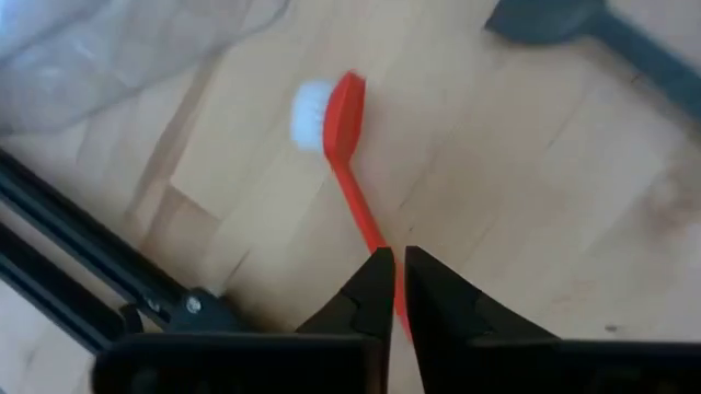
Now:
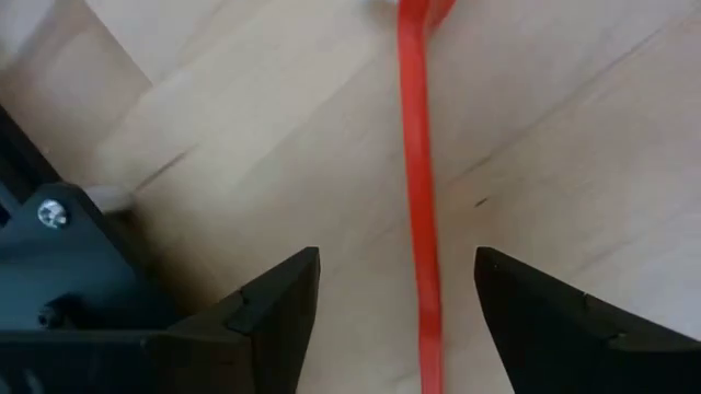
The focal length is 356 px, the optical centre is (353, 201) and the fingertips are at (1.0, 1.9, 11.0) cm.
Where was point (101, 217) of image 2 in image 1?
[218, 300]
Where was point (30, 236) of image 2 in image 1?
[184, 320]
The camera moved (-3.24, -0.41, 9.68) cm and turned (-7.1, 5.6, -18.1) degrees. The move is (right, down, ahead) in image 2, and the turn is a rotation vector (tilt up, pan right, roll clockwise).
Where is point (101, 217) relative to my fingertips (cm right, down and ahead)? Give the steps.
Same point in image 1: (218, 300)
Lens distortion: small
With the camera's turn undone = (218, 300) rotated by (7.1, -5.6, 18.1) degrees = (162, 205)
Disparity in x = 162 - 101 = 61 px
Pixels from centre = 162 - 353 = -191 px
Depth = (focal length × move right - pixels from centre × move ahead) / disparity = (356 × (-3.24) - (-191) × 9.68) / 61 = (-1153.44 - (-1848.88)) / 61 = 695.44 / 61 = 11.4 cm
Right of the camera ≈ -8.2 cm
Down from the camera ≈ 0.5 cm
From the fingertips = (right, down, depth) - fingertips = (-8.2, 0.5, 11.4) - (1.0, 1.9, 11.0) = (-9.2, -1.4, 0.4) cm
Between the fingers? no
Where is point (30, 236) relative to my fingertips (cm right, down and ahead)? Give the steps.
Same point in image 1: (184, 320)
Lens distortion: small
With the camera's turn undone = (184, 320) rotated by (7.1, -5.6, 18.1) degrees = (121, 214)
Disparity in x = 121 - 30 = 91 px
Pixels from centre = 121 - 353 = -232 px
Depth = (focal length × move right - pixels from centre × move ahead) / disparity = (356 × (-3.24) - (-232) × 9.68) / 91 = (-1153.44 - (-2245.76)) / 91 = 1092.32 / 91 = 12.0 cm
Right of the camera ≈ -11.1 cm
Down from the camera ≈ 1.2 cm
From the fingertips = (right, down, depth) - fingertips = (-11.1, 1.2, 12.0) - (1.0, 1.9, 11.0) = (-12.1, -0.7, 1.0) cm
Between the fingers? no
